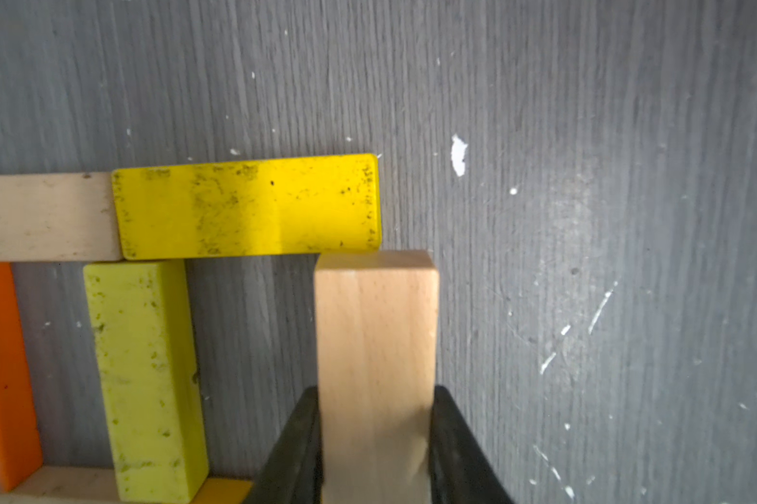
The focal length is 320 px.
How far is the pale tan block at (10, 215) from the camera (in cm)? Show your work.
True size ≈ 2.9 cm
Opposite edges: (10, 175), (11, 261)
Size in pixels = √((11 - 10)² + (261 - 175)²) = 86 px
Distance from the camera = focal length · true size / size in pixels = 320 · 2.9 / 86 = 10.8 cm
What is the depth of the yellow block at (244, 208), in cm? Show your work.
True size ≈ 8.9 cm
Opposite edges: (118, 215), (378, 202)
Size in pixels = √((378 - 118)² + (215 - 202)²) = 260 px
Distance from the camera = focal length · true size / size in pixels = 320 · 8.9 / 260 = 11.0 cm
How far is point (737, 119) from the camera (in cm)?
10.4
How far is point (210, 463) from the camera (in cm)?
13.6
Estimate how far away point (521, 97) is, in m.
0.108
